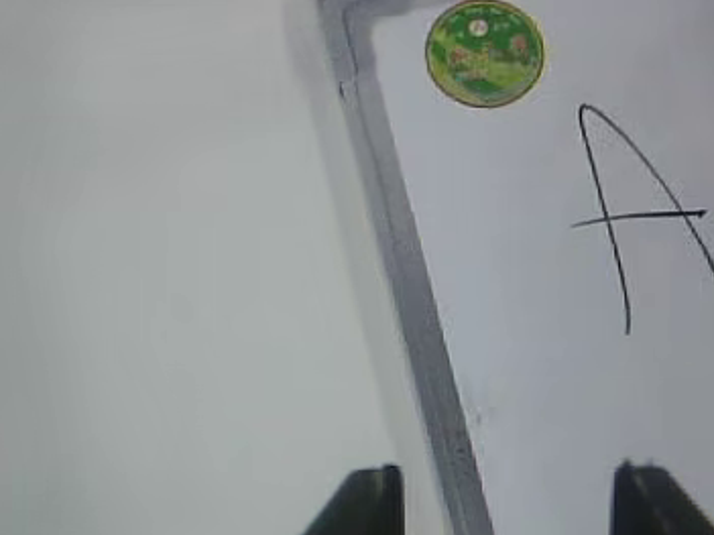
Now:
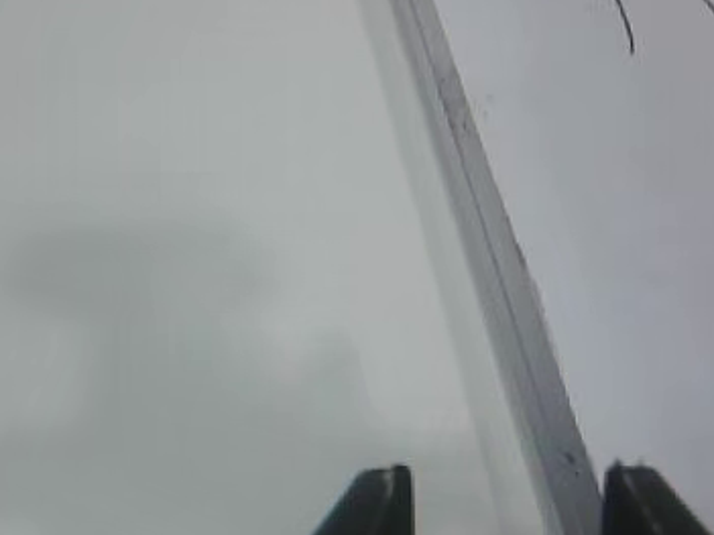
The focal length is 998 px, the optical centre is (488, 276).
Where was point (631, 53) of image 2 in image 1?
[626, 330]
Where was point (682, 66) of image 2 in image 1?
[677, 351]
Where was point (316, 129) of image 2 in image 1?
[297, 422]
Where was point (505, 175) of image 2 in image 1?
[493, 497]
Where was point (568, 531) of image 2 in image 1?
out of view
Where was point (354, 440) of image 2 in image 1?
out of view
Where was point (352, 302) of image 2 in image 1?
out of view
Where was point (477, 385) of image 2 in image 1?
out of view
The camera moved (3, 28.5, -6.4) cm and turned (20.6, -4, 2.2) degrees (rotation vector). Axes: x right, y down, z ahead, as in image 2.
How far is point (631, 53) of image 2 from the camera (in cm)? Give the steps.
In image 1: (626, 330)
Lens distortion: small
With the camera's turn undone = (626, 330) rotated by (-20.6, 4, -2.2) degrees = (724, 710)
Shift in y = 710 - 53 = 657 px
Pixels from centre = 710 - 276 = 434 px
Depth = (focal length × move down - pixels from centre × move ahead) / shift = (998 × 28.5 - 434 × (-6.4)) / 657 = (28443 - (-2777.6)) / 657 = 31220.6 / 657 = 47.5 cm
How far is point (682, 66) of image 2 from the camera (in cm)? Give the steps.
In image 1: (677, 351)
Lens distortion: small
With the camera's turn undone = (677, 351) rotated by (-20.6, 4, -2.2) degrees = (784, 734)
Shift in y = 734 - 66 = 668 px
Pixels from centre = 734 - 276 = 458 px
Depth = (focal length × move down - pixels from centre × move ahead) / shift = (998 × 28.5 - 458 × (-6.4)) / 668 = (28443 - (-2931.2)) / 668 = 31374.2 / 668 = 47.0 cm
